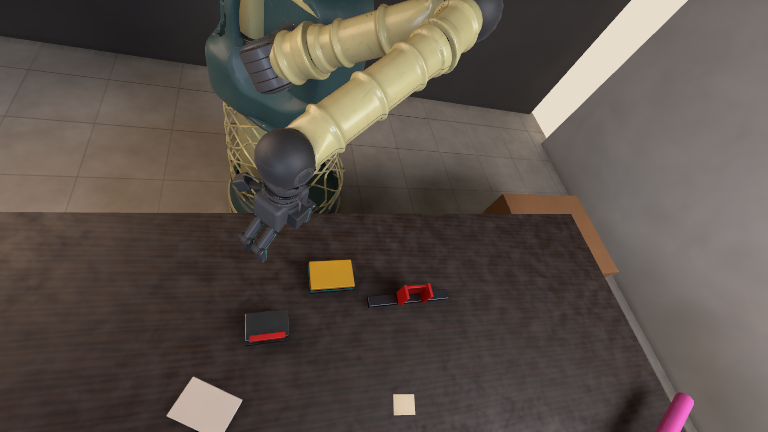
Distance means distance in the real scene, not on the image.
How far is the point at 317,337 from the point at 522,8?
248.9 cm

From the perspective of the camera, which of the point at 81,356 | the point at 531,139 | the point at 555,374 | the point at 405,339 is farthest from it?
the point at 531,139

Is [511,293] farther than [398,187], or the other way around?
[398,187]

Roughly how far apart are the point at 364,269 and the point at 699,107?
7.460 ft

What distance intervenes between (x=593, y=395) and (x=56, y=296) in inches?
57.25

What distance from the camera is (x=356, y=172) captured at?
2107 millimetres

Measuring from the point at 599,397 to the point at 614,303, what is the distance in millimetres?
385

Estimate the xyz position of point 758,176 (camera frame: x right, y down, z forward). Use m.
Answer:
(1.945, -0.205, 1.679)

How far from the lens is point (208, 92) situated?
2059 millimetres

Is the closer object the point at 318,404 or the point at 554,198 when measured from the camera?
the point at 318,404

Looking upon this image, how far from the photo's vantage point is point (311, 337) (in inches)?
32.82

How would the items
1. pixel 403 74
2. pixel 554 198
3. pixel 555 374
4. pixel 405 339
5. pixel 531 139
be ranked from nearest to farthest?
pixel 403 74 → pixel 405 339 → pixel 555 374 → pixel 554 198 → pixel 531 139

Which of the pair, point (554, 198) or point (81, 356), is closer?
point (81, 356)

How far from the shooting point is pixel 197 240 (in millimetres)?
868

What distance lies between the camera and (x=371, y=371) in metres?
0.84

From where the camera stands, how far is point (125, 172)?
163.0cm

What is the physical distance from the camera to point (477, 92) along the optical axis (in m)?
2.81

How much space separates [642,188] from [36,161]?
135.85 inches

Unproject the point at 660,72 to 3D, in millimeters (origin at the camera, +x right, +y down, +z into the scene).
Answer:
(1786, -927, 2088)

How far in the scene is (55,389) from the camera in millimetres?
637

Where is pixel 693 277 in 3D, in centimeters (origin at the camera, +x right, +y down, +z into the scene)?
(184.7, 36.7, 193.0)

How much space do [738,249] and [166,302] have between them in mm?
2625

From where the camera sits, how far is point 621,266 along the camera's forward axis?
231.2cm
